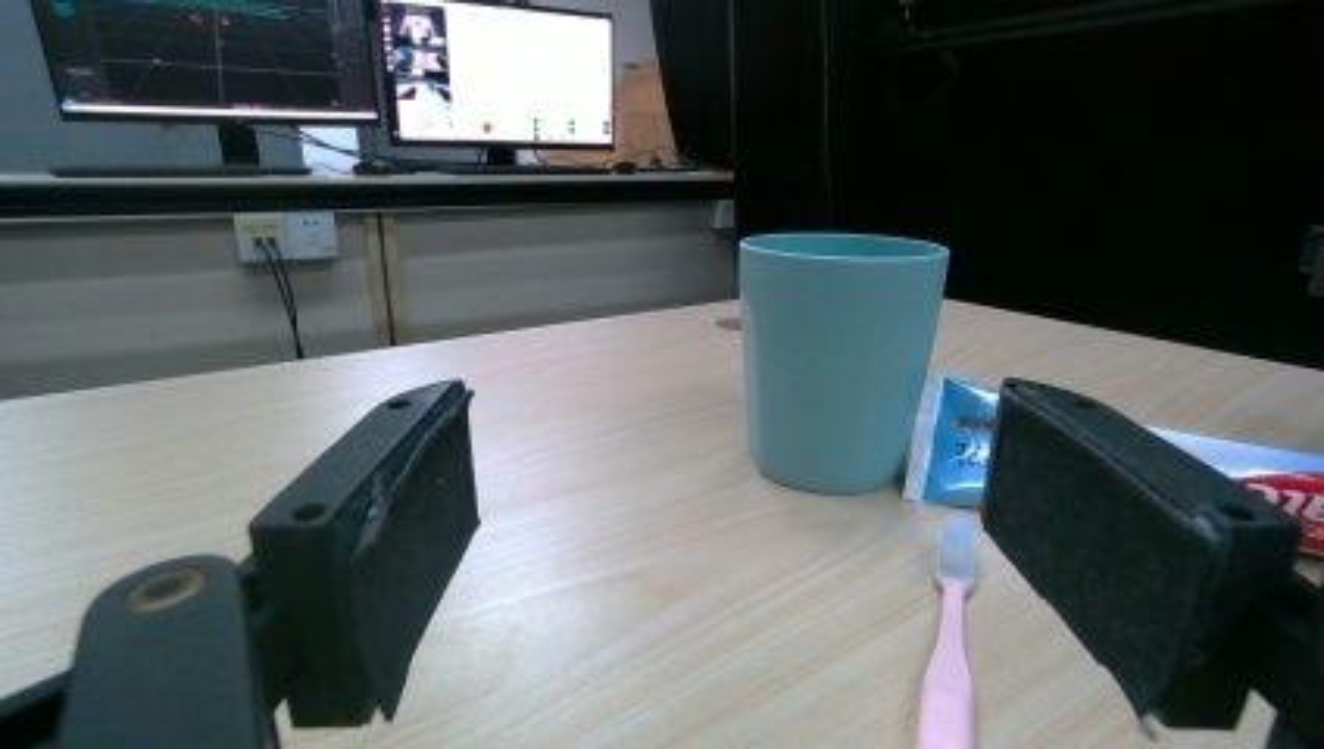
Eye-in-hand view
[request] One statement says the toothbrush at 950,635 is right of the image centre; another says it is left. Which should be accepted, the first or the second?
[reply] The first.
[request] Is the strip of image to the left of the toothbrush at 950,635 wider than the strip to its right?
[reply] Yes.
